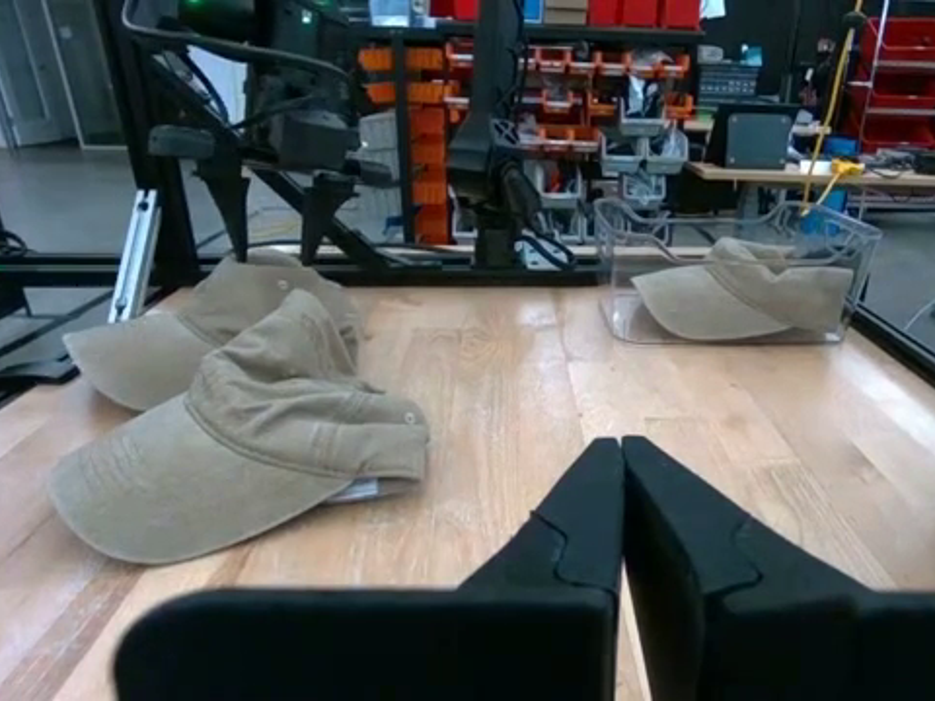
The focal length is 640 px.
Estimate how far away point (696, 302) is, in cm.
57.2
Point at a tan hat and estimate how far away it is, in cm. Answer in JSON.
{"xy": [137, 357], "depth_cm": 45.3}
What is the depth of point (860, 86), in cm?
351.2
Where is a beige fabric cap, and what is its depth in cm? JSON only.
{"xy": [748, 295], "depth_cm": 57.0}
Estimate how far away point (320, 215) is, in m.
0.539
